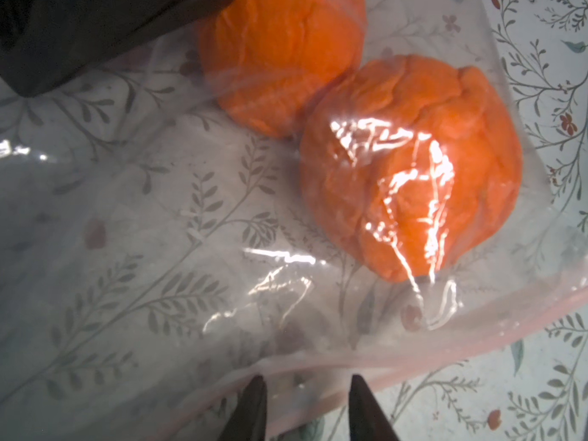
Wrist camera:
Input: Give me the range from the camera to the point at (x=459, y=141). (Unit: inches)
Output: The point at (x=459, y=141) sits about 3.4 inches away.
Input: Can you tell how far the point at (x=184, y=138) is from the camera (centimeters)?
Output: Looks like 12.2 centimeters.
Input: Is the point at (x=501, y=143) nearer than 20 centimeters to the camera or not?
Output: Yes
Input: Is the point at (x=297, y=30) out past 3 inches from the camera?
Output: Yes
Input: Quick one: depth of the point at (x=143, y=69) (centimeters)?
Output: Close to 12.5 centimeters.
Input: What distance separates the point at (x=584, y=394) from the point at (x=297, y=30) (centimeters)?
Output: I'd say 21.3 centimeters.
